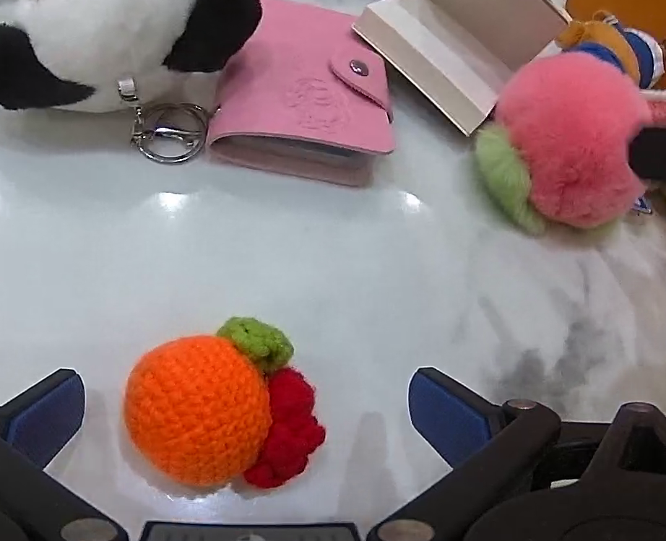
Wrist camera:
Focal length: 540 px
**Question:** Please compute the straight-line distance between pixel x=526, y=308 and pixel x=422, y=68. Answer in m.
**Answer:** About 0.12 meters

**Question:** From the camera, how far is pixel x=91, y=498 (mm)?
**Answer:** About 141 millimeters

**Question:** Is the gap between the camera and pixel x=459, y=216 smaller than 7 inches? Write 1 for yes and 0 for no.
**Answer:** 0

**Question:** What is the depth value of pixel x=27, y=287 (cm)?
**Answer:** About 16 centimeters

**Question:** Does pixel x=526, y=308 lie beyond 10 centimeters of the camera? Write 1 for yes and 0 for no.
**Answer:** 1

